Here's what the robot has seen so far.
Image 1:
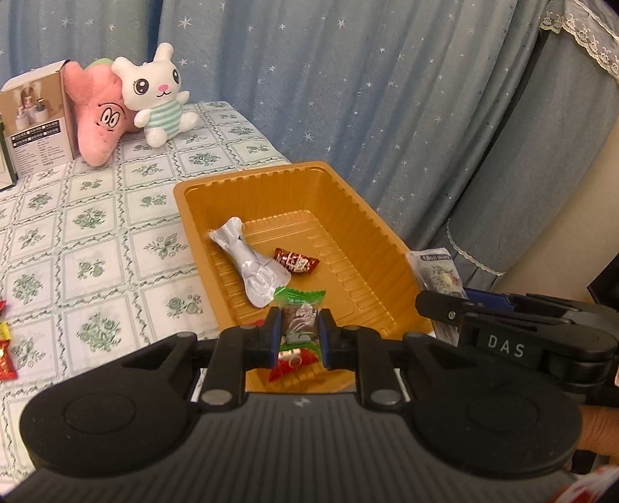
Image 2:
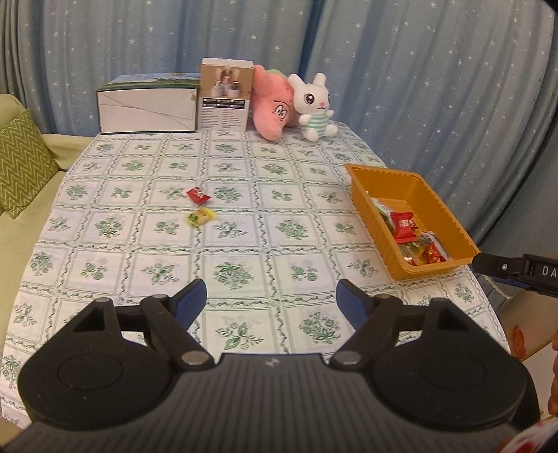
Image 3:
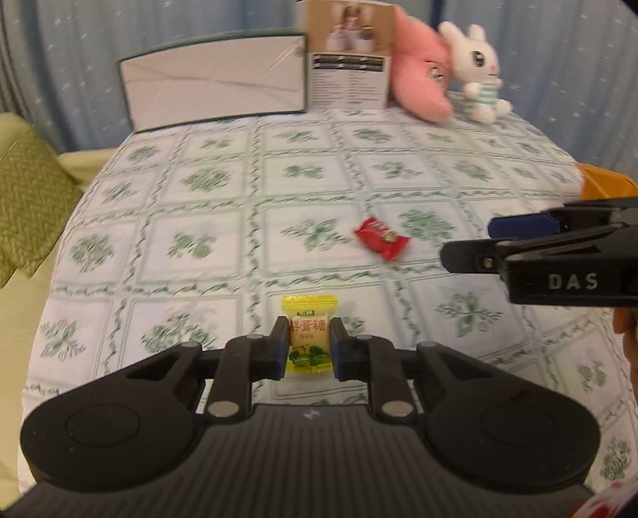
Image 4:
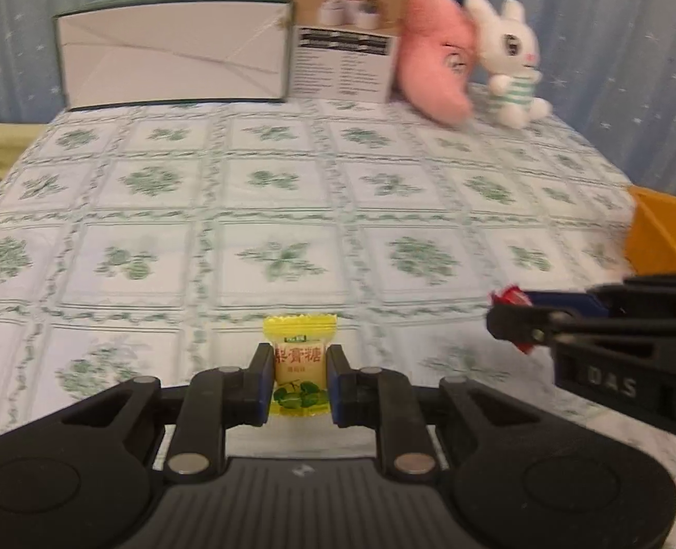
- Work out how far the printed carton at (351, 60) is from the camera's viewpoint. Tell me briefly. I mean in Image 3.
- Close to 374 mm.
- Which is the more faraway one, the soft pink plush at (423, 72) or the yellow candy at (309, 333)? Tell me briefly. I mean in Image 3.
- The soft pink plush.
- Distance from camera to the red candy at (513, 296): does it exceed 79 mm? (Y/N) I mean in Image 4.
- Y.
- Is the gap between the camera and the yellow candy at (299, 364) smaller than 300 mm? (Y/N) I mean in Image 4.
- Y.
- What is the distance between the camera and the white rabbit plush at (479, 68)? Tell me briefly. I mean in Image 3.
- Around 365 mm.
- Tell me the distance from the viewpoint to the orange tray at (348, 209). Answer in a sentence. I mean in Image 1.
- I'd estimate 363 mm.
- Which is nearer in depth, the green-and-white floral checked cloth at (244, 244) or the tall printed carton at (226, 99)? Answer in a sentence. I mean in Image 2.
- That would be the green-and-white floral checked cloth.
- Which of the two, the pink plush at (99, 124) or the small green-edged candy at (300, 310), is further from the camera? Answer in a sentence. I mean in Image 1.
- The pink plush sits farther back.
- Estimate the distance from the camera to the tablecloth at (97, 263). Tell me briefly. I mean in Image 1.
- Maybe 282 mm.
